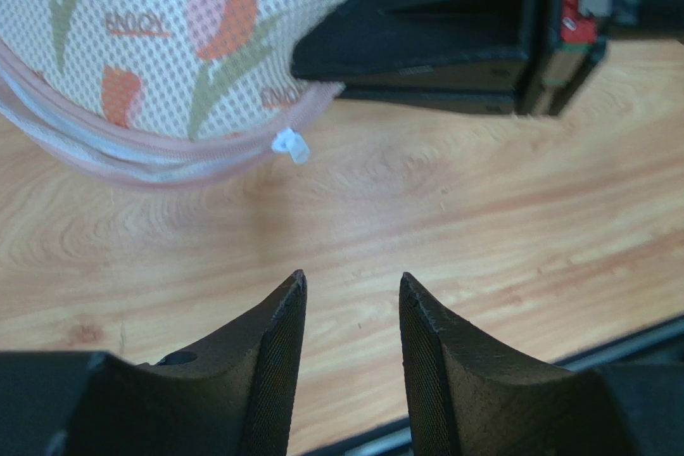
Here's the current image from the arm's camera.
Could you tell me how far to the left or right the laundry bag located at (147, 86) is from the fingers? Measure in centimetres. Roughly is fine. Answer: left 8 centimetres
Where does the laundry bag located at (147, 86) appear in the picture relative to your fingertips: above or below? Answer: above
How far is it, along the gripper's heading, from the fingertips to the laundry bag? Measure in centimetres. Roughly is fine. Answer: about 5 centimetres
